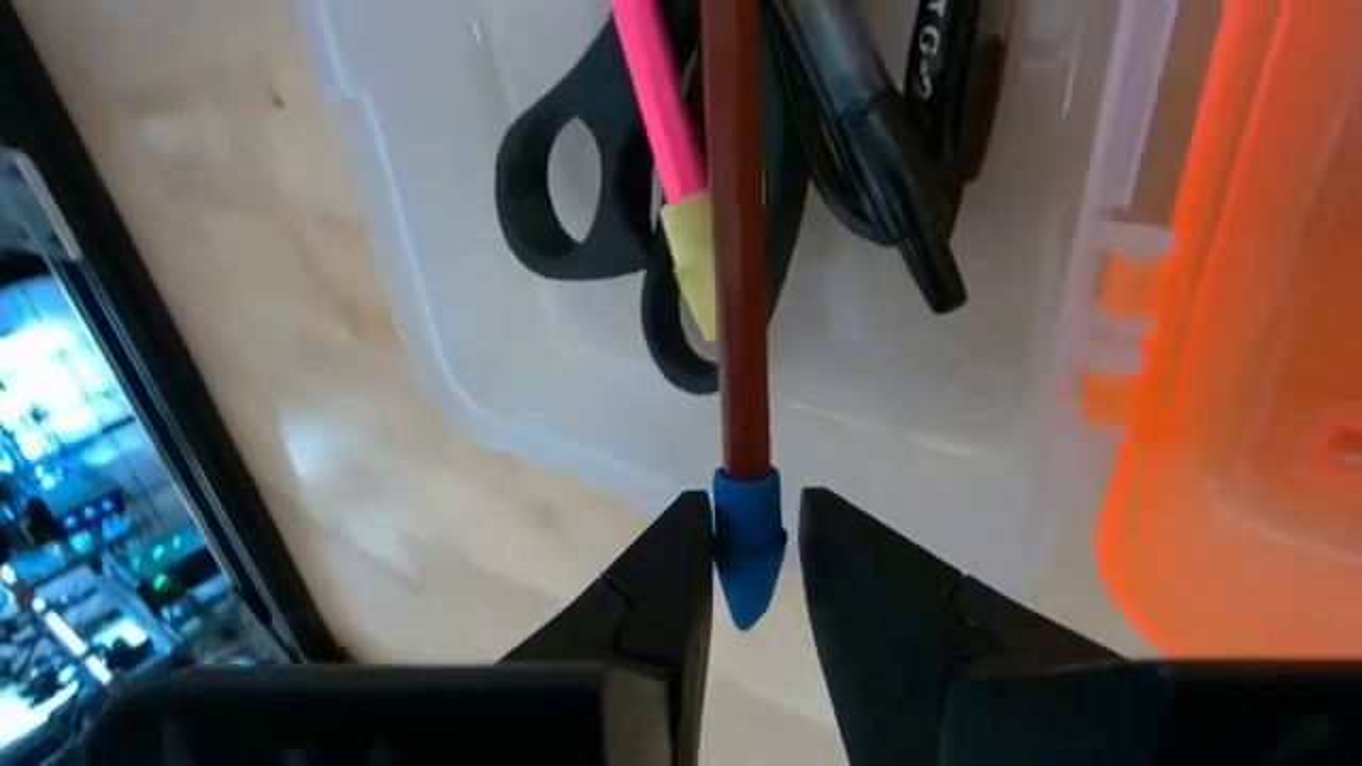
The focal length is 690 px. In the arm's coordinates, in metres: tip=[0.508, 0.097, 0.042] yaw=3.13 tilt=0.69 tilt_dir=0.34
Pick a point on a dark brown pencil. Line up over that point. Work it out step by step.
Dark brown pencil: at (735, 237)
Spot straight below the gripper: (863, 399)
Offset right in the image ≈ -0.004 m
Offset up in the image ≈ 0.045 m
Image right, in the arm's axes = (cos(yaw), sin(yaw)) = (cos(3.13), sin(3.13)) = (-1.000, 0.012)
Image up, in the arm's axes = (-sin(yaw), cos(yaw)) = (-0.012, -1.000)
Move = offset right · image right + offset up · image up = -0.004 · (-1.000, 0.012) + 0.045 · (-0.012, -1.000) = (0.003, -0.045) m
New position = tip + move = (0.508, 0.097) + (0.003, -0.045) = (0.511, 0.052) m
Length of the move = √(0.003² + (-0.045)²) = 0.045 m
Lined up to begin with (within 0.02 m)? 0.045 ≥ 0.02, so no
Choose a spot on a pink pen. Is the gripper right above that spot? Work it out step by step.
Pink pen: at (662, 111)
Spot straight below the gripper: (863, 399)
Offset right in the image ≈ -0.025 m
Offset up in the image ≈ 0.056 m
Image right, in the arm's axes = (cos(yaw), sin(yaw)) = (cos(3.13), sin(3.13)) = (-1.000, 0.012)
Image up, in the arm's axes = (-sin(yaw), cos(yaw)) = (-0.012, -1.000)
Move = offset right · image right + offset up · image up = -0.025 · (-1.000, 0.012) + 0.056 · (-0.012, -1.000) = (0.024, -0.056) m
New position = tip + move = (0.508, 0.097) + (0.024, -0.056) = (0.532, 0.041) m
Length of the move = √(0.024² + (-0.056)²) = 0.061 m
Lined up (within 0.02 m)? 0.061 ≥ 0.02, so no
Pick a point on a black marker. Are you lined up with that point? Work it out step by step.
Black marker: at (894, 150)
Spot straight below the gripper: (863, 399)
Offset right in the image ≈ 0.008 m
Offset up in the image ≈ 0.054 m
Image right, in the arm's axes = (cos(yaw), sin(yaw)) = (cos(3.13), sin(3.13)) = (-1.000, 0.012)
Image up, in the arm's axes = (-sin(yaw), cos(yaw)) = (-0.012, -1.000)
Move = offset right · image right + offset up · image up = 0.008 · (-1.000, 0.012) + 0.054 · (-0.012, -1.000) = (-0.009, -0.054) m
New position = tip + move = (0.508, 0.097) + (-0.009, -0.054) = (0.499, 0.043) m
Length of the move = √((-0.009)² + (-0.054)²) = 0.055 m
Lined up (within 0.02 m)? 0.055 ≥ 0.02, so no
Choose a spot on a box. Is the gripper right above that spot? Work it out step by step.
Box: at (428, 320)
Spot straight below the gripper: (863, 399)
Offset right in the image ≈ -0.136 m
Offset up in the image ≈ -0.021 m (as if seen from straight overhead; perspective puts the point's pixel above the landing spot)
Image right, in the arm's axes = (cos(yaw), sin(yaw)) = (cos(3.13), sin(3.13)) = (-1.000, 0.012)
Image up, in the arm's axes = (-sin(yaw), cos(yaw)) = (-0.012, -1.000)
Move = offset right · image right + offset up · image up = -0.136 · (-1.000, 0.012) + (-0.021) · (-0.012, -1.000) = (0.136, 0.019) m
New position = tip + move = (0.508, 0.097) + (0.136, 0.019) = (0.644, 0.116) m
Length of the move = √(0.136² + 0.019²) = 0.137 m
Lined up (within 0.02 m)? 0.137 ≥ 0.02, so no
